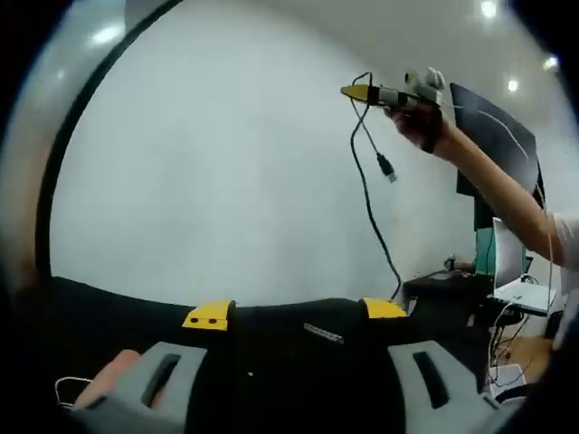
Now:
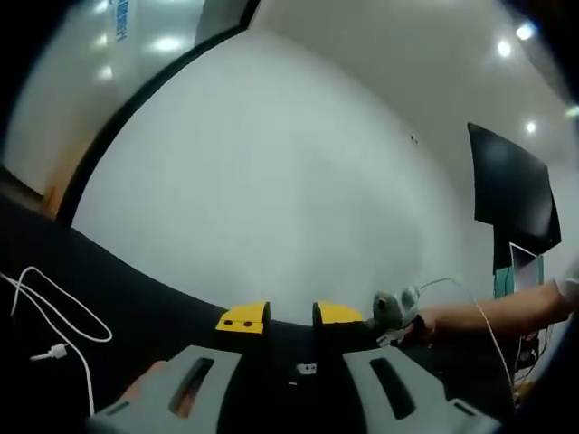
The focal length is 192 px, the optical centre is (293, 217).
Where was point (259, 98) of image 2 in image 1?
[203, 71]
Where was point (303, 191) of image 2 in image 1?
[264, 166]
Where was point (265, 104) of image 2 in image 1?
[210, 76]
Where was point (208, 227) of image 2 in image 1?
[172, 232]
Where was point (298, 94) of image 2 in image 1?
[248, 57]
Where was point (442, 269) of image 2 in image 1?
[421, 219]
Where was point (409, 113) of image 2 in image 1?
[376, 62]
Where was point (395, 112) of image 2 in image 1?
[361, 61]
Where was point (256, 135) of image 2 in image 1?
[204, 115]
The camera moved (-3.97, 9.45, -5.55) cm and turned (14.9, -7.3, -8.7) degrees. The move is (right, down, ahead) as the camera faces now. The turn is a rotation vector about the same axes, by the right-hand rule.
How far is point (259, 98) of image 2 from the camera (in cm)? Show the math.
Same point in image 1: (203, 71)
Lens distortion: too large to triangulate
Estimated depth ≈ 76.3 cm
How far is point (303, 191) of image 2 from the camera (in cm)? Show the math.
Same point in image 1: (264, 166)
Lens distortion: small
Corrected for the turn = (264, 166) rotated by (-14.9, 7.3, 8.7) degrees = (293, 215)
Shift in y = 215 − 191 = 24 px
Pixels from centre = 215 − 217 = -2 px
Depth = (focal length × move down − pixels from centre × move ahead) / shift = (192 × 9.45 − (-2) × (-5.55)) / 24 = (1814.4 − 11.1) / 24 = 1803.3 / 24 = 75.1 cm
